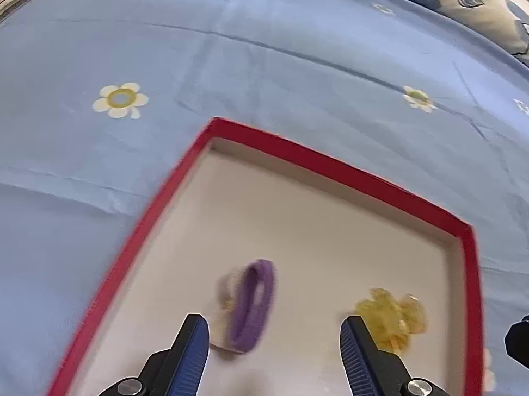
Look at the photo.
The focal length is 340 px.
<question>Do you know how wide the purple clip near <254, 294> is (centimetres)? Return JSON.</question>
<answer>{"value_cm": 1.9}</answer>
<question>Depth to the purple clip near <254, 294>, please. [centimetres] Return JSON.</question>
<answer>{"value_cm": 17.1}</answer>
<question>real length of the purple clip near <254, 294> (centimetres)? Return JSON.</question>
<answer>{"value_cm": 4.9}</answer>
